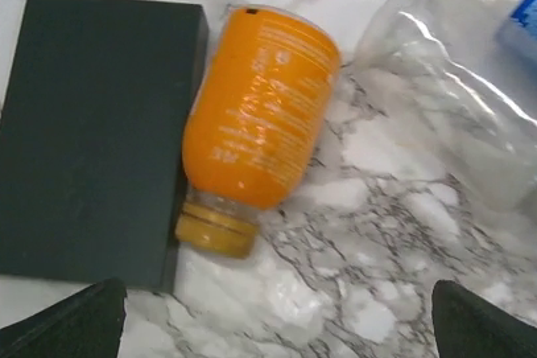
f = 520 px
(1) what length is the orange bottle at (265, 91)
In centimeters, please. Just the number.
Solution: 11.6
